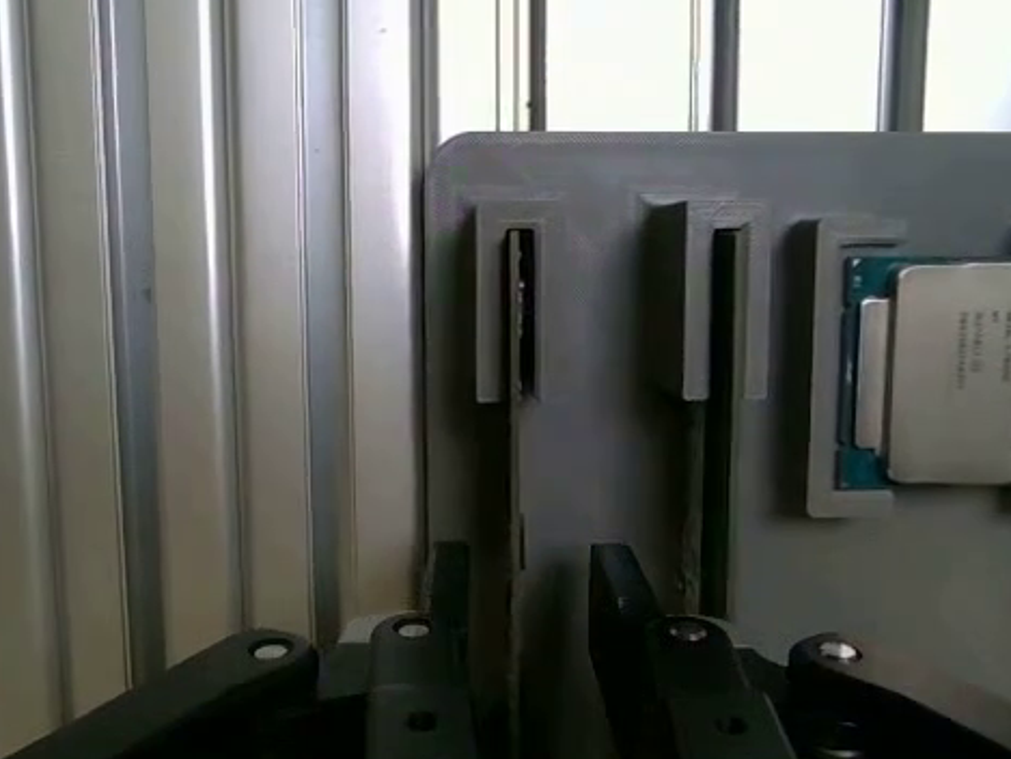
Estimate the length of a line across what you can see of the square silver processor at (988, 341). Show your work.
Real size ≈ 4.3 cm
Edge pixels: (983, 485), (992, 263)
Size in the image = √((992 − 983)² + (485 − 263)²) = 222 px
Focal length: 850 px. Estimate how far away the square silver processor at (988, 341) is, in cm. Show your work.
Distance from the camera = focal length × real size ÷ size in the image = 850 × 4.3 ÷ 222 = 16.5 cm
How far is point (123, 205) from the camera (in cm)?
17.7
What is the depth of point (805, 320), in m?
0.164
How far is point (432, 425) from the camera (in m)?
0.178
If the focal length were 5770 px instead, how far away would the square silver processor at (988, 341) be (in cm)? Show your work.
Distance from the camera = focal length × real size ÷ size in the image = 5770 × 4.3 ÷ 222 = 111.8 cm
